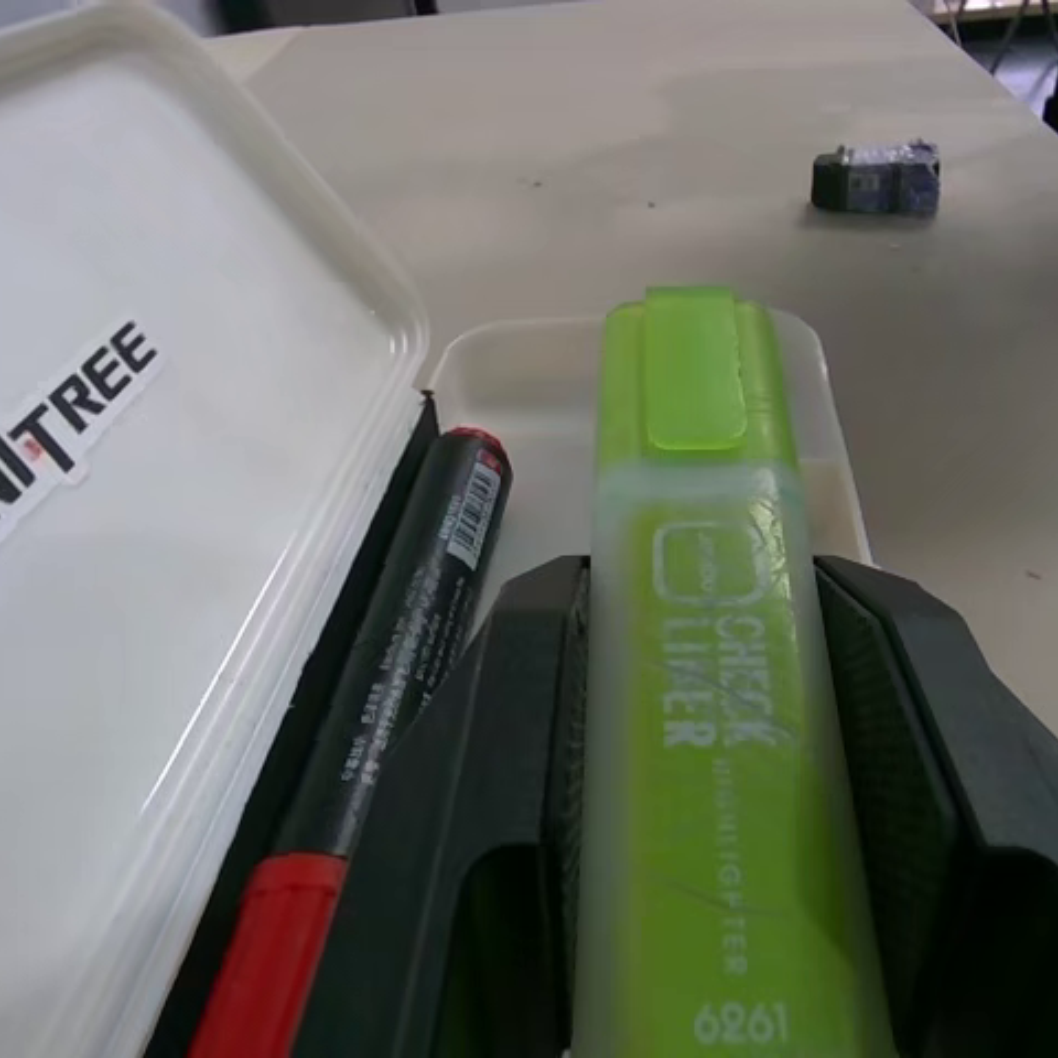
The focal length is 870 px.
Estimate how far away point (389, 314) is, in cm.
21.1
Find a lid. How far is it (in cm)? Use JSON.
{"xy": [693, 369], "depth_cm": 11.1}
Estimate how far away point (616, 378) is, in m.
0.112
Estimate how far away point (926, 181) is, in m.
0.286
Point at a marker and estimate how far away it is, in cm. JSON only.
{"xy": [413, 633], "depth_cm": 14.8}
